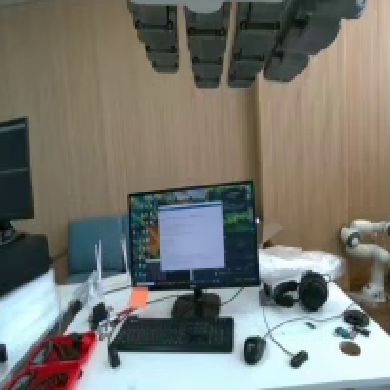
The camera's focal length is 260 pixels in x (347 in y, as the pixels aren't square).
Q1. How far into the scene is the monitor at column 192, row 237, counting from the camera?
A1. ~109 cm.

Q2. Compute the norm of the vector from the spot at pixel column 126, row 214 to the monitor at column 192, row 237.
A2. ~177 cm.

Q3. Compared with the spot at pixel column 18, row 284, is the spot at pixel column 303, row 235 closer to the camera? True or false?
A3. False.

Q4. please estimate depth for the spot at pixel column 44, row 73
A4. ~283 cm.

Q5. Which would the camera see as farther away: the spot at pixel column 37, row 366 or the spot at pixel column 33, row 223?
A5. The spot at pixel column 33, row 223.

